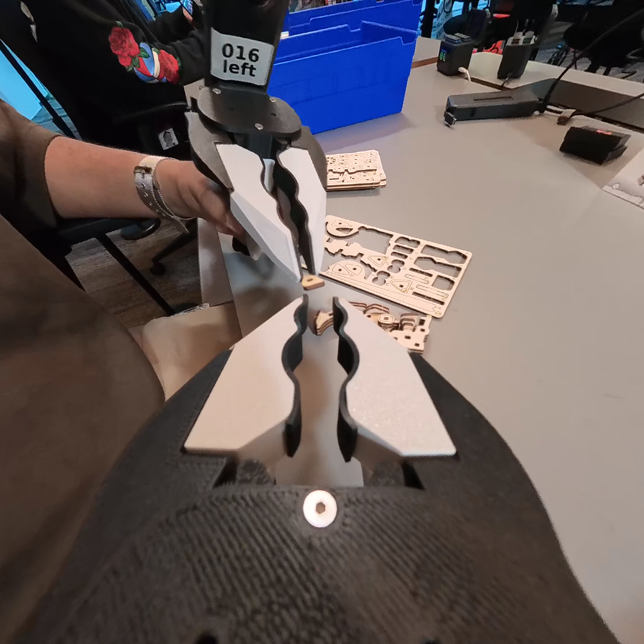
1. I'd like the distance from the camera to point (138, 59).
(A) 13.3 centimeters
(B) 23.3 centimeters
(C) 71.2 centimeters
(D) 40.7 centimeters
(C) 71.2 centimeters
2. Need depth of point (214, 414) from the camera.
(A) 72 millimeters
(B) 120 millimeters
(A) 72 millimeters
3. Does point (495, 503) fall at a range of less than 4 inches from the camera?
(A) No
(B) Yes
(B) Yes
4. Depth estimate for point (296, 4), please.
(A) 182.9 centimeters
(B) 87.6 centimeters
(B) 87.6 centimeters
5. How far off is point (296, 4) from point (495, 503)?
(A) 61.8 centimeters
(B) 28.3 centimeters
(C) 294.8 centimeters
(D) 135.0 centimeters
(D) 135.0 centimeters
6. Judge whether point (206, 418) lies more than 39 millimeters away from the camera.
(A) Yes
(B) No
(A) Yes
